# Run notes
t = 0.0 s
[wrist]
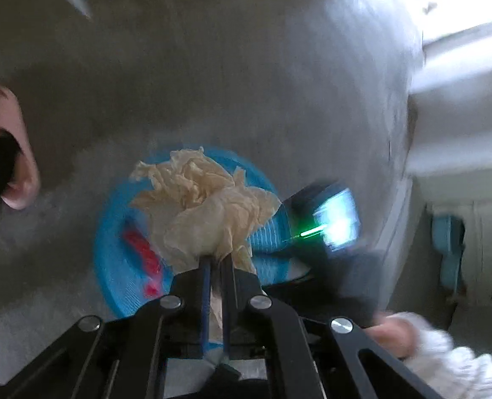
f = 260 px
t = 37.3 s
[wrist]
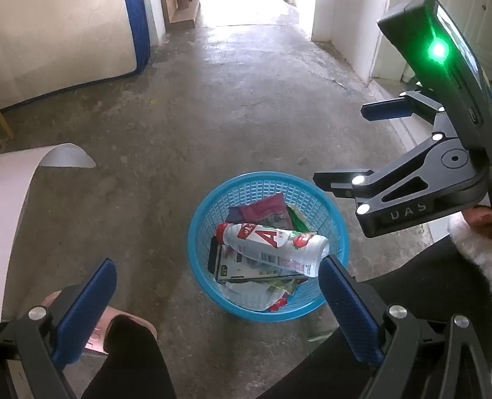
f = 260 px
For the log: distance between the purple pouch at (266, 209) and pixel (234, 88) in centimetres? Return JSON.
{"value_cm": 66.3}
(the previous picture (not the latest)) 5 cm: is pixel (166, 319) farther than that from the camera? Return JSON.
{"value": true}
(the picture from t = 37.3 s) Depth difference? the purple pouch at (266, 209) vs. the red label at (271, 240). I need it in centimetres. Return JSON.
{"value_cm": 8.9}
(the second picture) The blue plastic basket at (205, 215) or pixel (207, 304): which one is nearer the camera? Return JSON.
{"value": "blue plastic basket at (205, 215)"}
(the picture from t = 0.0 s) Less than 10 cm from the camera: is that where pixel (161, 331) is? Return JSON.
{"value": true}
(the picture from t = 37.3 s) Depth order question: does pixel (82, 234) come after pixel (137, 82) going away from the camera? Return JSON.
{"value": false}
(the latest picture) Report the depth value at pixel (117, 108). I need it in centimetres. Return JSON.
{"value_cm": 91.8}
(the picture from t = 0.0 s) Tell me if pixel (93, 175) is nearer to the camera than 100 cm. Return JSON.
{"value": true}
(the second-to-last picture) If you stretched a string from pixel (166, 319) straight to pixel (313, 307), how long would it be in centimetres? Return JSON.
{"value_cm": 12.9}
